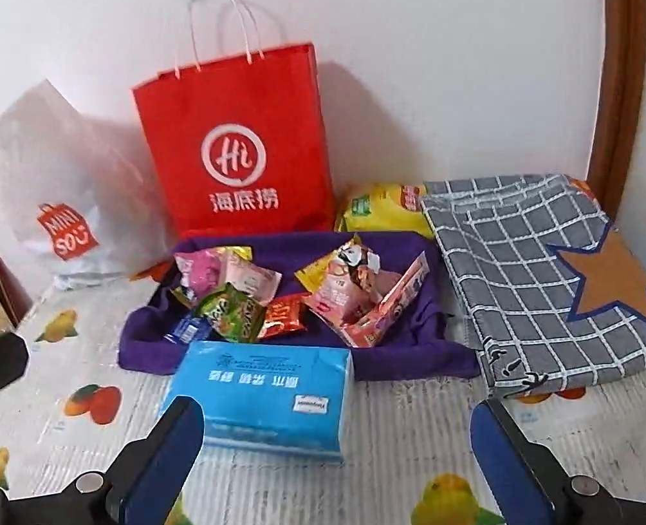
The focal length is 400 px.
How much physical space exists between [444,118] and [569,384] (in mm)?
409

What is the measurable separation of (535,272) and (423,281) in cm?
14.3

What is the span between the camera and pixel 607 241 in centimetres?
41.9

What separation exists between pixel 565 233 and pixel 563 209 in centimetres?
3.6

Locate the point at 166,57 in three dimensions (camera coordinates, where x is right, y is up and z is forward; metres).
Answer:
(-0.227, 0.301, 0.490)

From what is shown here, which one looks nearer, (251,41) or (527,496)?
(527,496)

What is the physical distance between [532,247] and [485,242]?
0.064 m

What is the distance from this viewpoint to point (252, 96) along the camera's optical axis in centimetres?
42.5

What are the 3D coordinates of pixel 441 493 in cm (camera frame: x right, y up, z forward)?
(9.2, -17.9, 26.1)

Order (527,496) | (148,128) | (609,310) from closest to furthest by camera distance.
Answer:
(527,496) < (609,310) < (148,128)

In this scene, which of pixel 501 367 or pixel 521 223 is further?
pixel 521 223

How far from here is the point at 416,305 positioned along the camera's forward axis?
414mm

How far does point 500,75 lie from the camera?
0.497 meters

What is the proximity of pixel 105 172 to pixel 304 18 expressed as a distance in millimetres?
337

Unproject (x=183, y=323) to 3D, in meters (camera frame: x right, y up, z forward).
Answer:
(-0.158, -0.066, 0.425)

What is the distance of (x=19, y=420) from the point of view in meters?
0.348

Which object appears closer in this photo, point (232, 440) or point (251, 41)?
point (232, 440)

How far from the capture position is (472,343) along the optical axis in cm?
36.4

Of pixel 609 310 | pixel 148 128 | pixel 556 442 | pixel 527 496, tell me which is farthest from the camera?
pixel 148 128

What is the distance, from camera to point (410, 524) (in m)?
0.245

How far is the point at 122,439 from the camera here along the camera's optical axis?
0.331 meters

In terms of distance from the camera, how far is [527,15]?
1.424 feet

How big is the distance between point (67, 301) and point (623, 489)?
735 millimetres
